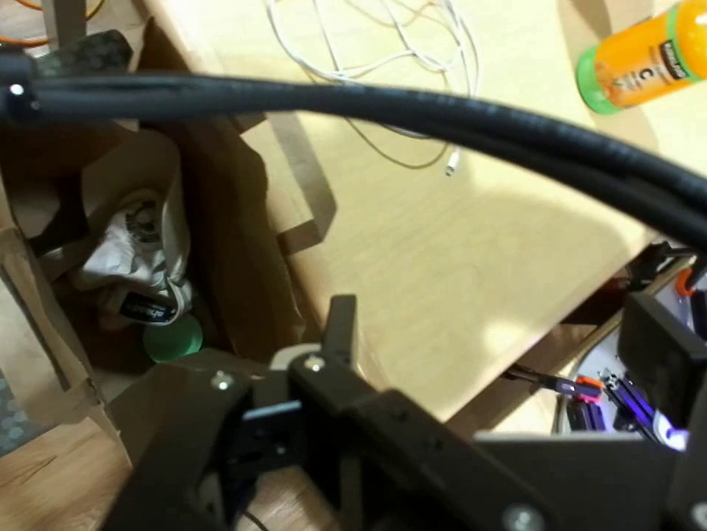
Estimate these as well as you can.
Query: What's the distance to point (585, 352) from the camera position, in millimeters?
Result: 692 millimeters
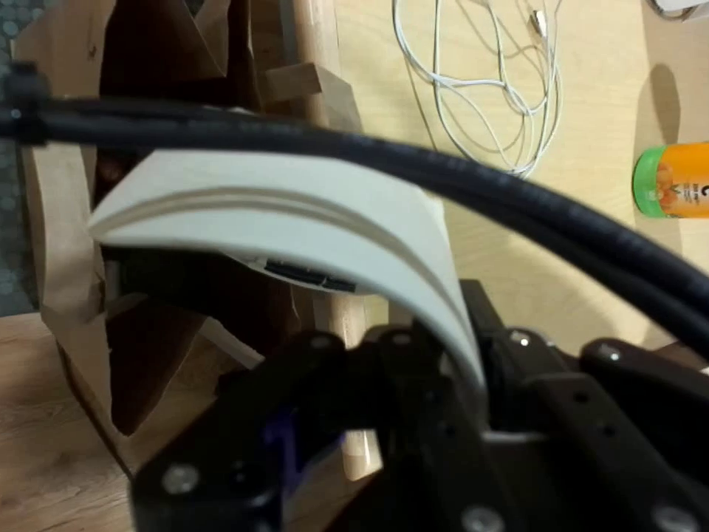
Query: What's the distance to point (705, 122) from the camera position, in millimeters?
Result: 746 millimeters
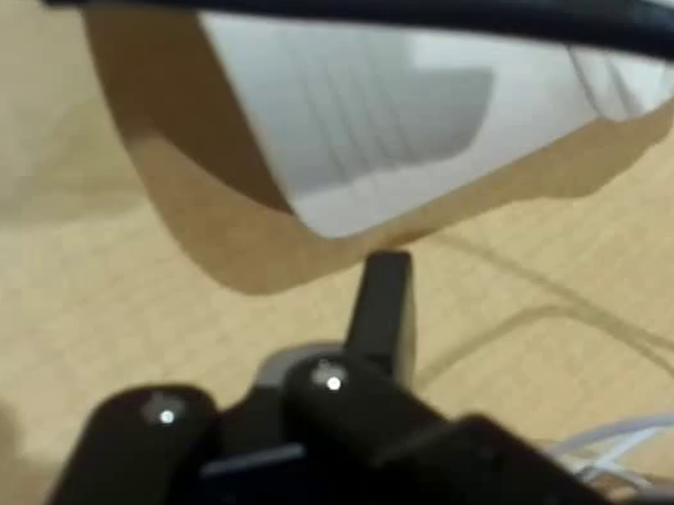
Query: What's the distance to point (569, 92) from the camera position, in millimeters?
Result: 222 millimeters
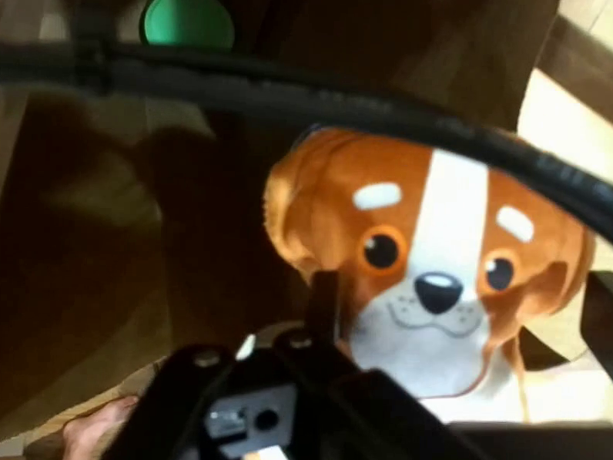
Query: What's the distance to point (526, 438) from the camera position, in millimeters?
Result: 89 millimeters
